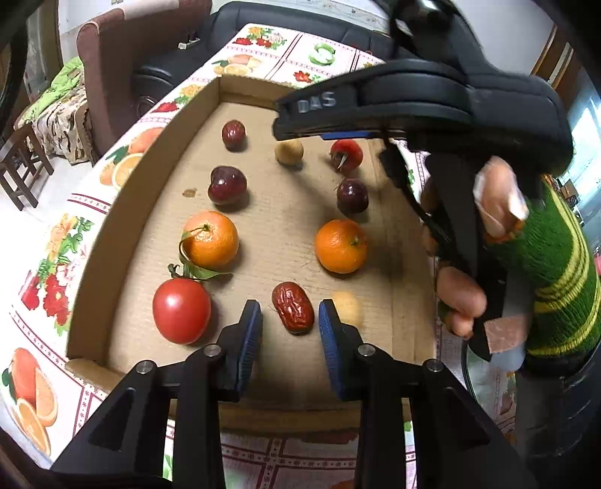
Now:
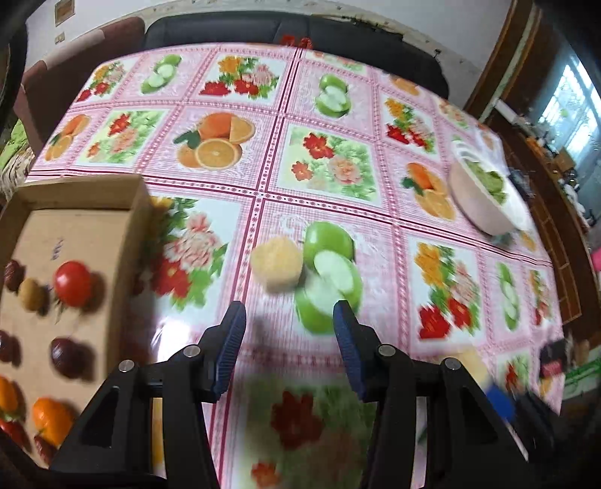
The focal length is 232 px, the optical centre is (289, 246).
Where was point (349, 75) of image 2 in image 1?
hidden
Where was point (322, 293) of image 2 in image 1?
hidden
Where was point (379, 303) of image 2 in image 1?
hidden
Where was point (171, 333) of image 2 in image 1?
hidden
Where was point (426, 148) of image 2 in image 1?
hidden
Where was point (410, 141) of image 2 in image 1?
hidden
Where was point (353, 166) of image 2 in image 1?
hidden
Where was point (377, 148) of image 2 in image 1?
hidden
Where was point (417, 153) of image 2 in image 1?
hidden
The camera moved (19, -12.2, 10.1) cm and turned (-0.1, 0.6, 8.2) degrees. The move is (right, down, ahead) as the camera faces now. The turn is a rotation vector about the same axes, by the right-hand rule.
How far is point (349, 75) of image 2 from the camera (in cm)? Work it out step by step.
Same point in image 1: hidden, so can't triangulate
Estimated depth ≈ 26.8 cm
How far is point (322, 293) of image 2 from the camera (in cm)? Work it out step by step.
Same point in image 1: hidden, so can't triangulate
Estimated depth ≈ 15.7 cm
